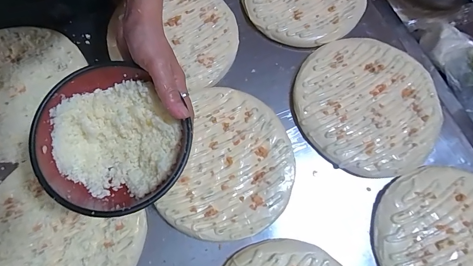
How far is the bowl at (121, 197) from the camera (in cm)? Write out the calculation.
Opposite edges: (28, 140), (192, 139)
True span ≈ 16.3 cm
Apparent span = √((192 − 28)² + (140 − 139)²) = 164 px
Focal length ≈ 310 px
Distance from the camera = focal length × true span / apparent span = 310 × 16.3 / 164 = 30.8 cm
